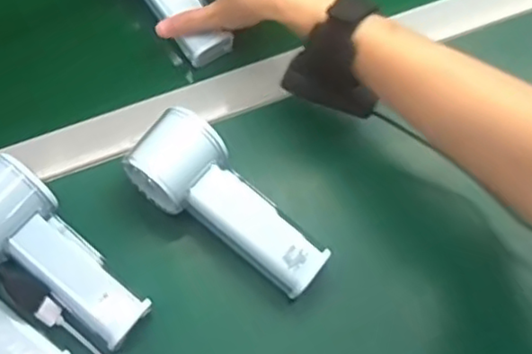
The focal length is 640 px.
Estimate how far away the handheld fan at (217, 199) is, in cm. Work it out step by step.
Opposite edges: (145, 133), (311, 283)
Physical size ≈ 15.8 cm
Size in pixels = √((311 - 145)² + (283 - 133)²) = 224 px
Depth = focal length · physical size / size in pixels = 640 · 15.8 / 224 = 45.1 cm
